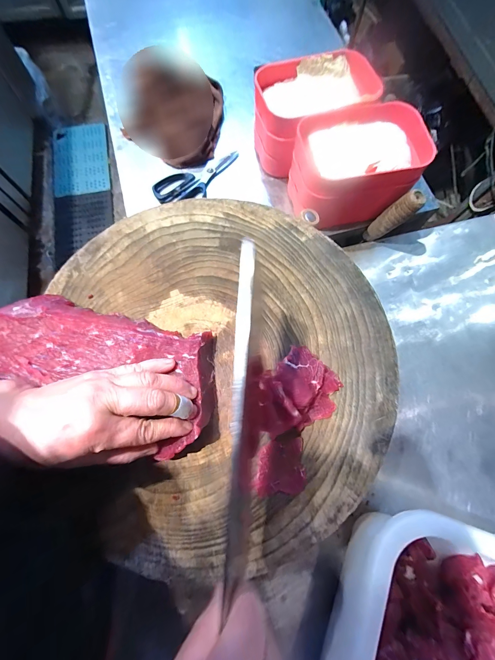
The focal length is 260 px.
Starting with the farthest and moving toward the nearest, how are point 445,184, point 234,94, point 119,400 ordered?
point 445,184 → point 234,94 → point 119,400

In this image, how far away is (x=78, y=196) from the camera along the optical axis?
138.4 centimetres

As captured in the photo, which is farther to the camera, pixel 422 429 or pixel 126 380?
pixel 422 429

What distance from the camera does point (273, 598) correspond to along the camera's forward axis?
322 mm

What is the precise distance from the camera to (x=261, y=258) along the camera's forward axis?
1.053 feet

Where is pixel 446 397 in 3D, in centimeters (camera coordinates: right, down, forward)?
(29.9, 10.1, 39.6)

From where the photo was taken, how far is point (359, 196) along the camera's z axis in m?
0.40

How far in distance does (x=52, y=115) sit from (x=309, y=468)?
216.9 cm

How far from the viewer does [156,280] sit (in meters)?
0.31

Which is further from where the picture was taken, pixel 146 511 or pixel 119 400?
pixel 146 511

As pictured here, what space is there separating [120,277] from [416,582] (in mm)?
505

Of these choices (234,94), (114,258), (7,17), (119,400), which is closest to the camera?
(119,400)

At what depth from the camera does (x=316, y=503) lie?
25.9 centimetres

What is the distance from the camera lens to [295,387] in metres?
0.25

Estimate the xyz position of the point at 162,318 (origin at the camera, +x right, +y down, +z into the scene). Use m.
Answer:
(-0.097, -0.013, 0.300)

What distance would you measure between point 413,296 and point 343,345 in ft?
0.74

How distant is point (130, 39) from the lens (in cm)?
58.6

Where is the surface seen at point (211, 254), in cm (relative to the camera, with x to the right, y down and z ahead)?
(-4.4, -9.2, 32.1)

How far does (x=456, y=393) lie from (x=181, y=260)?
1.449 feet

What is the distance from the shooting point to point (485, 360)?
1.337 ft

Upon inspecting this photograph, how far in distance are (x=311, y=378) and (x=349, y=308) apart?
4.05 inches

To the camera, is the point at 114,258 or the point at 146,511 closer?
the point at 146,511

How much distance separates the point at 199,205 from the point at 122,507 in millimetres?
344
